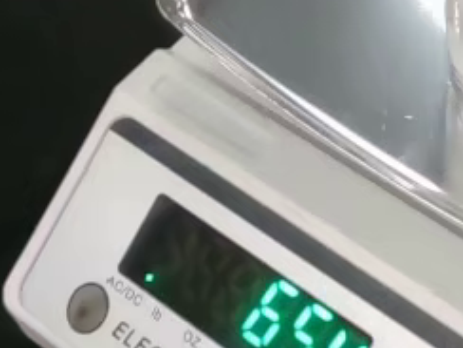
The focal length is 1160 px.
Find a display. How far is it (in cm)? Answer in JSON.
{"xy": [232, 297], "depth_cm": 31.3}
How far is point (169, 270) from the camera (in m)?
0.32
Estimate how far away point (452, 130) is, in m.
0.30
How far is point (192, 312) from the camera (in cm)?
31.7
